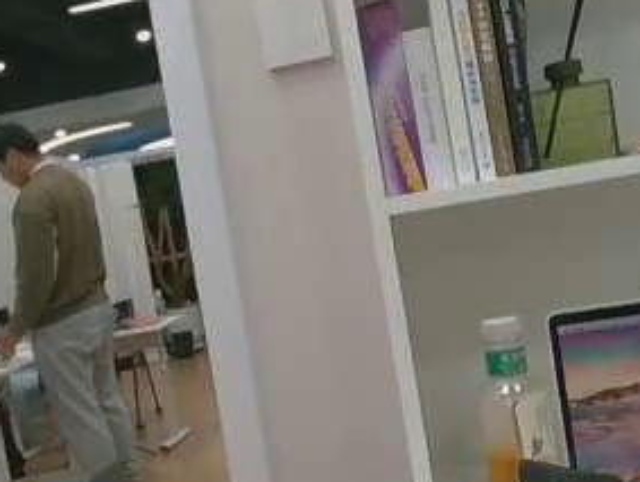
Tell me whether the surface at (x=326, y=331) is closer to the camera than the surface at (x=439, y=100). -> No.
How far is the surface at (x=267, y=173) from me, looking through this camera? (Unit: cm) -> ~115.7 centimeters.
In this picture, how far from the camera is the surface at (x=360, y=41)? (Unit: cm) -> ~89.3 centimeters.
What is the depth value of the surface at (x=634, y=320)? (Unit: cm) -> ~80.3 centimeters.
